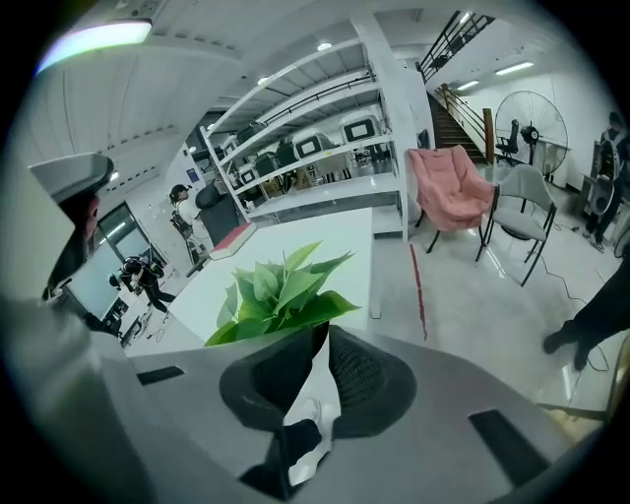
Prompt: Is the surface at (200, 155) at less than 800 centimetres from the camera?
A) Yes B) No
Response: A) Yes

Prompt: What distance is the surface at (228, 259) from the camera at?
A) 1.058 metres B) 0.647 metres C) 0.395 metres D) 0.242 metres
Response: B) 0.647 metres

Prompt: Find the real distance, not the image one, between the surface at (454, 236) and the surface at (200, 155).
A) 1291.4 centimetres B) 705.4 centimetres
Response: B) 705.4 centimetres

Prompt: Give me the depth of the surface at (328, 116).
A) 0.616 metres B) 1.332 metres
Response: B) 1.332 metres

